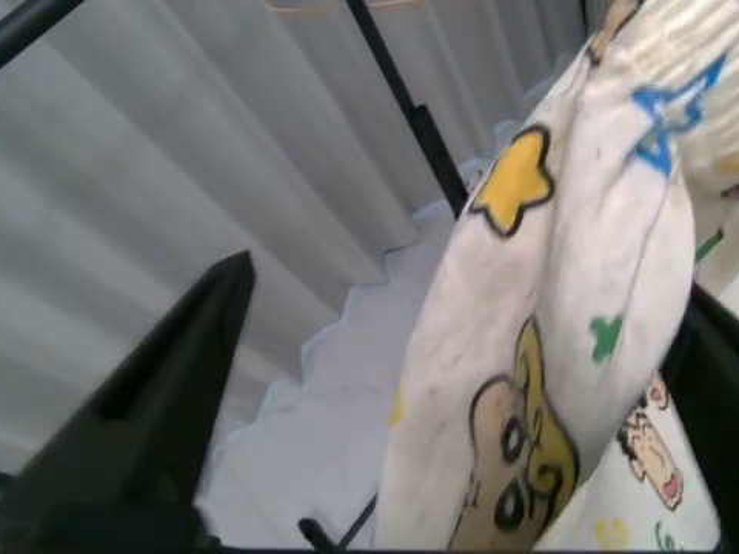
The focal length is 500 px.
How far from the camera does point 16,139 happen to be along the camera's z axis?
3.083 feet

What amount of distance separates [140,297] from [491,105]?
1.267 meters

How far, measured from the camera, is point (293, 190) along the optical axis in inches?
51.87

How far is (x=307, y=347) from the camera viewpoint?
157.8 centimetres

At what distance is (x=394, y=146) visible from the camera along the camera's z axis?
150.3 centimetres

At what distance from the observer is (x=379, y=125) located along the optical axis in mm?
1441

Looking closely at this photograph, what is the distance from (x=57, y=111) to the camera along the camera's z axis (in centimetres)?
96.6

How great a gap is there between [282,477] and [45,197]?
88.6cm

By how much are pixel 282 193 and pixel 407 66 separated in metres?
0.528

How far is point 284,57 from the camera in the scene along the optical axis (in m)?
1.196

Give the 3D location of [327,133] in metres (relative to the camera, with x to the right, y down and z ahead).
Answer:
(-0.112, -0.380, 1.332)

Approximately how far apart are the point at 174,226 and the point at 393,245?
0.684 meters

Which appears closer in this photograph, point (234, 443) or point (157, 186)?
point (157, 186)

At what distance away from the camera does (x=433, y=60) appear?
148.2cm

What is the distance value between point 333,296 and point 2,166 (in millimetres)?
872

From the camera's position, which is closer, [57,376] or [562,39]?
[57,376]

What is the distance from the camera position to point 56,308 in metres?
1.091

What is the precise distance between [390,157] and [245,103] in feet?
1.602

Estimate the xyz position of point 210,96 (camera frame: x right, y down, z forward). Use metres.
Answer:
(-0.351, -0.398, 1.119)

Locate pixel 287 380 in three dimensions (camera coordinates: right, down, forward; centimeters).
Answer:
(-24.9, 31.5, 152.7)

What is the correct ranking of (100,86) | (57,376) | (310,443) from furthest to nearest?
(310,443) → (57,376) → (100,86)

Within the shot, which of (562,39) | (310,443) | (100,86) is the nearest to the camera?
(100,86)

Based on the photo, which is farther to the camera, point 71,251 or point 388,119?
point 388,119
